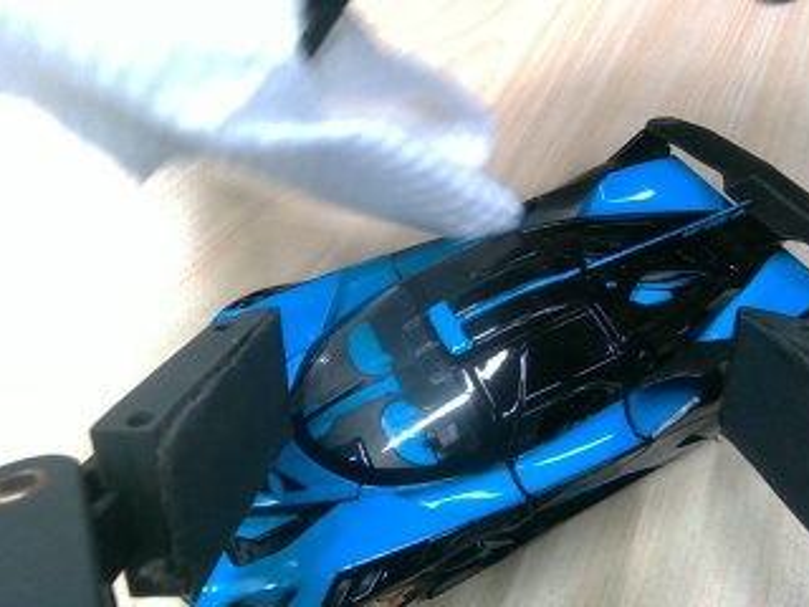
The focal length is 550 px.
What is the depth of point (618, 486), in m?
0.110
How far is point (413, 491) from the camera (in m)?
0.092
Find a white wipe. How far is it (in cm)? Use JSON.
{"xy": [175, 79], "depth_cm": 7.9}
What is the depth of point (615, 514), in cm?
11.3
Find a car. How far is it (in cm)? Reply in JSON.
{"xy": [506, 360], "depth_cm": 9.7}
